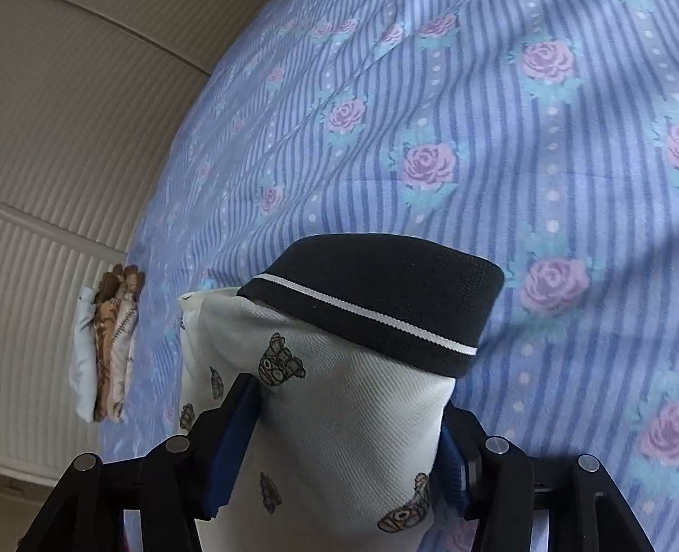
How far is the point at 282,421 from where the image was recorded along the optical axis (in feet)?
0.29

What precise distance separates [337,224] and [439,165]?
0.147 ft

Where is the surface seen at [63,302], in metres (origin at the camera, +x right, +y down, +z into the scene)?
(-0.946, 0.080, 0.855)

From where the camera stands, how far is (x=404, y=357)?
0.07 meters

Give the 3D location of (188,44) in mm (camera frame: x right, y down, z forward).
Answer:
(-672, -1060, 1132)

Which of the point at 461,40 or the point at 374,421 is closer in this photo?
the point at 374,421

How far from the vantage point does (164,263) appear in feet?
1.05

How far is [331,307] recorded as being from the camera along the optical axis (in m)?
0.08

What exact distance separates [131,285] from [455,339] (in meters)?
0.49

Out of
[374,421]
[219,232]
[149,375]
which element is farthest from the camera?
[149,375]

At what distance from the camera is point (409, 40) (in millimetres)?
127

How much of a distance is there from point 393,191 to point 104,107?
54.65 inches

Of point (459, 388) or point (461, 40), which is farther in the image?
point (461, 40)

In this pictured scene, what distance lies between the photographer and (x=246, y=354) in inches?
4.05

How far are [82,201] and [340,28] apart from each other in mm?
1162

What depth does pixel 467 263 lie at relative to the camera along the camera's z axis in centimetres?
7.2

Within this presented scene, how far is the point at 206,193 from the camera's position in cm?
28.1
